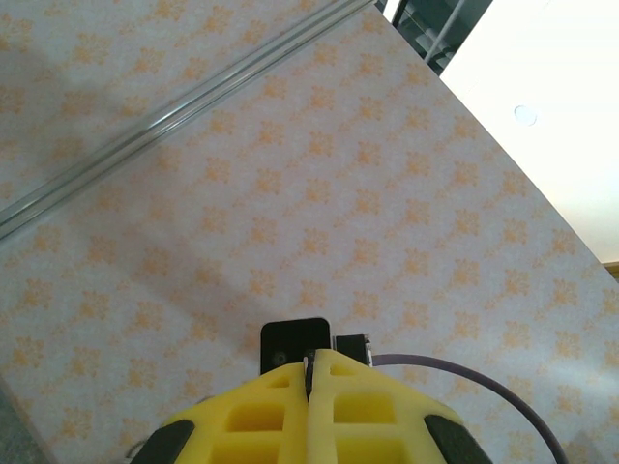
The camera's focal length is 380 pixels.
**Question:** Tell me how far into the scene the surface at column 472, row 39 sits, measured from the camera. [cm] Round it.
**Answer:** 208

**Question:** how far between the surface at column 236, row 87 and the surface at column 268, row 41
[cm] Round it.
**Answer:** 10

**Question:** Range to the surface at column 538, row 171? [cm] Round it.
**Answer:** 220

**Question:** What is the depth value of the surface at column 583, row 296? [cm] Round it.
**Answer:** 70

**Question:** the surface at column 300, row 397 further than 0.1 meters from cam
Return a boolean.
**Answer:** false

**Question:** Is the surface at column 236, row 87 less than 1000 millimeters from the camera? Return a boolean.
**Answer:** true

